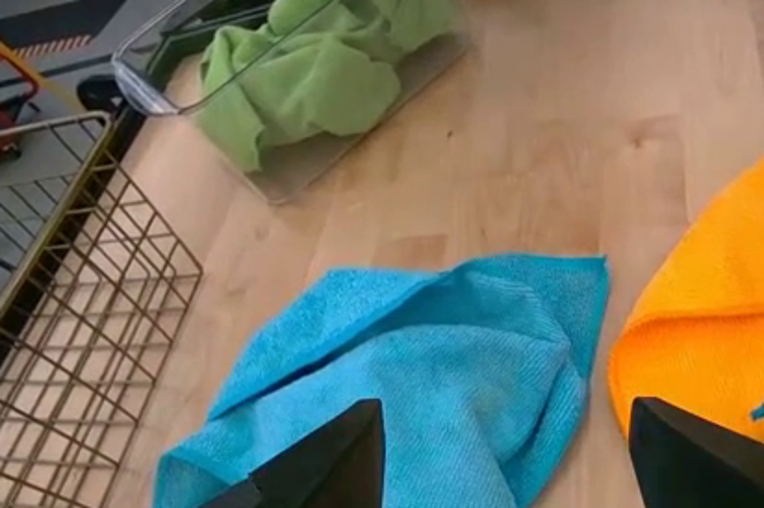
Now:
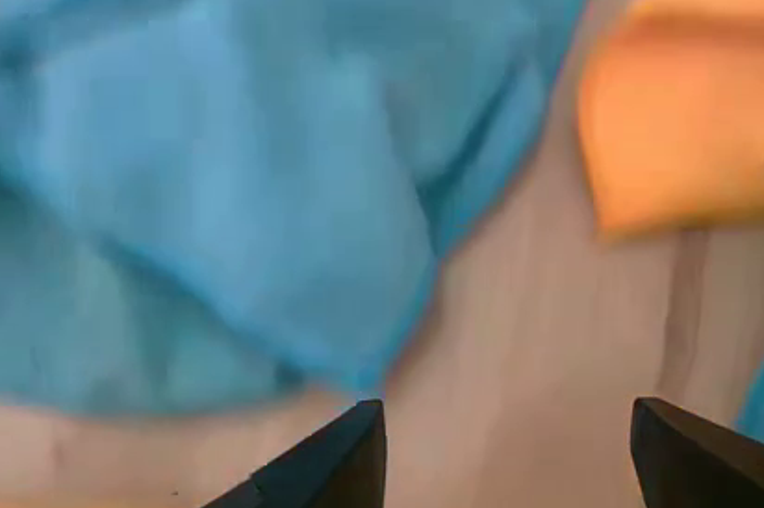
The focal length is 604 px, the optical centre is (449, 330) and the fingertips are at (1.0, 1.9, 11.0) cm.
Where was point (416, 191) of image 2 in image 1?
[497, 464]
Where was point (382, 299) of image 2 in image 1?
out of view
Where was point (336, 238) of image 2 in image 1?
[447, 505]
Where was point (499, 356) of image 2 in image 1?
out of view
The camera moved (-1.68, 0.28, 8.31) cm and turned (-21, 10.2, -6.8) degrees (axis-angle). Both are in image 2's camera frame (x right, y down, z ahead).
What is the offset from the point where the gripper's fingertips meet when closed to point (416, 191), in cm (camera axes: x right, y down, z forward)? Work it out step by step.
Match in image 1: (497, 464)
Lens distortion: small
Without the rotation = (497, 464) rotated by (21, -10.2, 6.8) degrees = (385, 238)
Parallax in y = 238 - 191 = 47 px
Pixels from centre = 238 - 330 = -92 px
Depth = (focal length * move down - pixels from centre * move ahead) / parallax = (604 * 0.28 - (-92) * 8.31) / 47 = (169.12 - (-764.52)) / 47 = 933.64 / 47 = 19.9 cm
Right of the camera = (x - centre x) * depth / focal length = (416 - 449) * 19.9 / 604 = -1.1 cm
Down from the camera = (y - centre y) * depth / focal length = (191 - 330) * 19.9 / 604 = -4.6 cm
Offset = (right, down, depth) - fingertips = (-1.1, -4.6, 19.9) - (1.0, 1.9, 11.0) = (-2.1, -6.5, 8.9) cm
Between the fingers? no
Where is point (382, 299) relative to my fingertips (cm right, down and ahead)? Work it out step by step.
Match in image 1: out of view, so can't triangulate
Estimated depth: about 18.1 cm
Right of the camera = (x - centre x) * depth / focal length = (382 - 449) * 18.1 / 604 = -2.0 cm
Down from the camera = (y - centre y) * depth / focal length = (299 - 330) * 18.1 / 604 = -0.9 cm
Offset = (right, down, depth) - fingertips = (-2.0, -0.9, 18.1) - (1.0, 1.9, 11.0) = (-3.0, -2.8, 7.1) cm
Between the fingers? no
